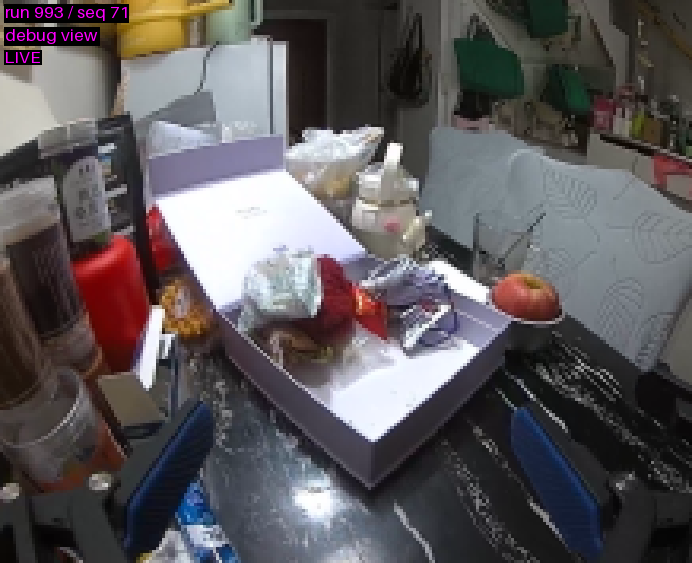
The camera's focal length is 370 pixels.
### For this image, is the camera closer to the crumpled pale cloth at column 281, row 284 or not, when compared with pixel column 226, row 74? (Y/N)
Y

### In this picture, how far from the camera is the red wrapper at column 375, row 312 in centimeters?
about 39.9 cm

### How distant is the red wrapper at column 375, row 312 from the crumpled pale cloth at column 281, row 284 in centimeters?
about 11.1 cm

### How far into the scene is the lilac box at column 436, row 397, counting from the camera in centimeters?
about 27.5 cm

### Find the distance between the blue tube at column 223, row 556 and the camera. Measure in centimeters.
about 17.3 cm

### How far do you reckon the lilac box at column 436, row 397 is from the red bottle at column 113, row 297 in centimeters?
about 28.5 cm

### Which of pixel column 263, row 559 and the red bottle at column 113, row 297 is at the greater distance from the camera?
the red bottle at column 113, row 297

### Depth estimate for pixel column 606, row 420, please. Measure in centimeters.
about 28.8 cm

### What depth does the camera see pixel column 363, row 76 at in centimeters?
about 309.8 cm

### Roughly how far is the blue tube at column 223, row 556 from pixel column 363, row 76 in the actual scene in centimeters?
about 361.0 cm

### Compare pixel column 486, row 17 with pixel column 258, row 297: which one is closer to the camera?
pixel column 258, row 297

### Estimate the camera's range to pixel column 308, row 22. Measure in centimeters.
about 318.3 cm

